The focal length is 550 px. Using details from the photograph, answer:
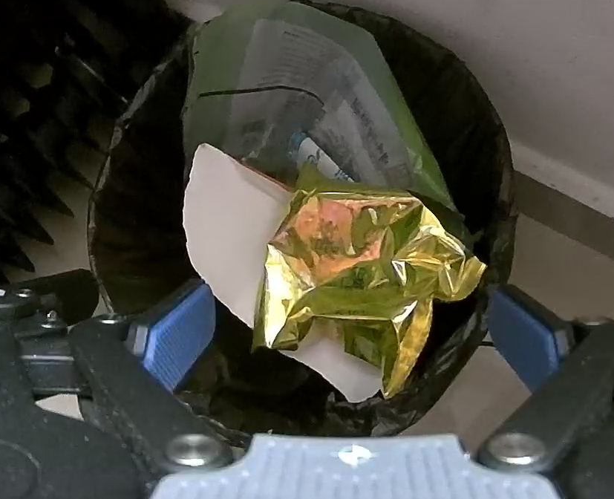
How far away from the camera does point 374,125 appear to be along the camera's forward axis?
1.082 feet

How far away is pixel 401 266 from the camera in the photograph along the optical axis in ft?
0.892

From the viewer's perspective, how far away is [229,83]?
1.208 feet

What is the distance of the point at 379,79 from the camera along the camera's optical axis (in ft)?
1.024

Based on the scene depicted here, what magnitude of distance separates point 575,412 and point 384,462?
0.089ft

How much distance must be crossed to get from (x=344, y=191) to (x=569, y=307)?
10.04 inches

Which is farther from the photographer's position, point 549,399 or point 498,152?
point 498,152

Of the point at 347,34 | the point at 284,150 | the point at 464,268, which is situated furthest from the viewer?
the point at 284,150

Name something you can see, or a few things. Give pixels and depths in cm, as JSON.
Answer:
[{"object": "tiled floor", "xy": [592, 278], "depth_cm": 42.7}, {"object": "white card", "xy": [230, 219], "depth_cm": 34.0}, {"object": "crumpled gold foil wrapper", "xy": [364, 271], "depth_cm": 28.1}, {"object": "black liner", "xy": [119, 204], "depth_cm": 38.4}]

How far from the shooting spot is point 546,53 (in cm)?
25.3

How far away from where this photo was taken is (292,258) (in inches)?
11.71

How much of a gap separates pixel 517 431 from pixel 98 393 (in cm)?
5.8

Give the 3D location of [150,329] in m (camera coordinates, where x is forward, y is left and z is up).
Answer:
(0.095, 0.028, -0.015)

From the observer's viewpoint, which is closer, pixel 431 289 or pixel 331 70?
pixel 431 289

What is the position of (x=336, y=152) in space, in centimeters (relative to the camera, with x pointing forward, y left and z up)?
(37.6, -2.0, 6.6)

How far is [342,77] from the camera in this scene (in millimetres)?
336

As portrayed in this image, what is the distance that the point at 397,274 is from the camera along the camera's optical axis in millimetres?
273

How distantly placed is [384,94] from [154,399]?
10.71 inches
